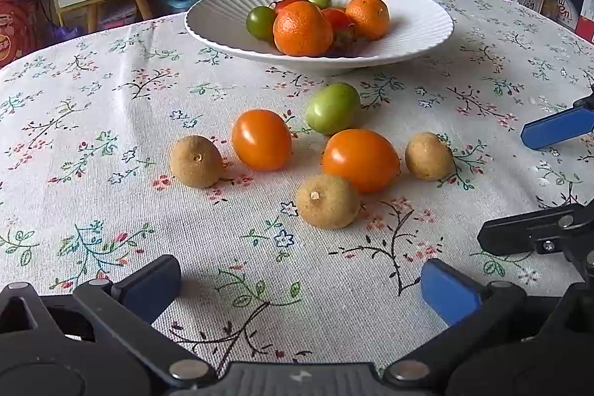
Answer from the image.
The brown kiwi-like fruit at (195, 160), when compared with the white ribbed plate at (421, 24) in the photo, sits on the left.
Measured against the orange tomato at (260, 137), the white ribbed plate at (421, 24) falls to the right in the image.
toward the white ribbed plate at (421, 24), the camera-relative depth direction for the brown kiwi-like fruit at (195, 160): farther
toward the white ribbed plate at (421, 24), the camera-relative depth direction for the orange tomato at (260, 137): farther
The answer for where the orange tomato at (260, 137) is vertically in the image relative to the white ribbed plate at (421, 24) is down.
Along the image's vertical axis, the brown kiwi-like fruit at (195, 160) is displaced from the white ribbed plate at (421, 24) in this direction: down.
